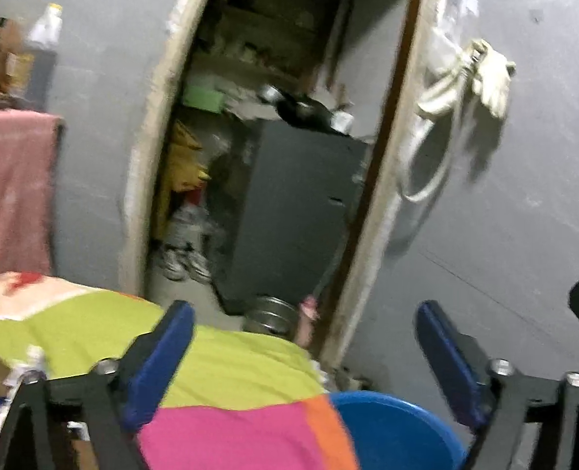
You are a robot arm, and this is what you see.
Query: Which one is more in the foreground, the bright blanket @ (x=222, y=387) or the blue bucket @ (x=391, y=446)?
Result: The bright blanket is closer to the camera.
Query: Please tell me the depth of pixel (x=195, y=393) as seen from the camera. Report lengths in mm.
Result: Pixel (x=195, y=393) sits about 266 mm away.
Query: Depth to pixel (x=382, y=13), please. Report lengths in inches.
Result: The camera is 48.7 in from pixel (x=382, y=13).
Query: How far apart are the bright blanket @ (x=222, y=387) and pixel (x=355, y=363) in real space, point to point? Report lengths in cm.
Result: My estimate is 91.3 cm.
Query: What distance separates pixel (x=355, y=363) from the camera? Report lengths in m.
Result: Looks like 1.069 m.
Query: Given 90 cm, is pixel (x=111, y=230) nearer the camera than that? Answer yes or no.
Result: Yes.
